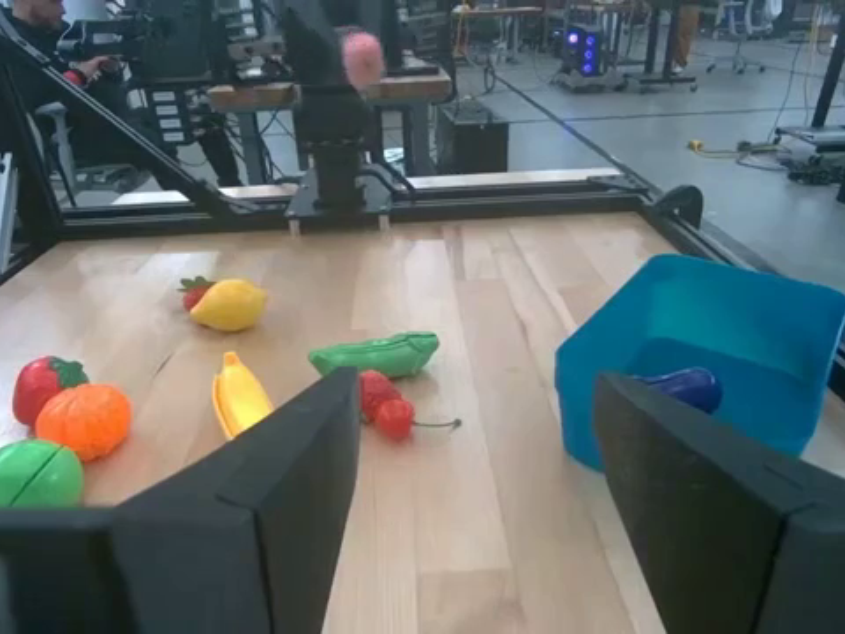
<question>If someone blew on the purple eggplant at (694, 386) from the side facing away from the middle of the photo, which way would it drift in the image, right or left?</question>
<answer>left</answer>
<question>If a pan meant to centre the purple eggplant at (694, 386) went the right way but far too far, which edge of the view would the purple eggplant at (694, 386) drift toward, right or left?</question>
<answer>left</answer>
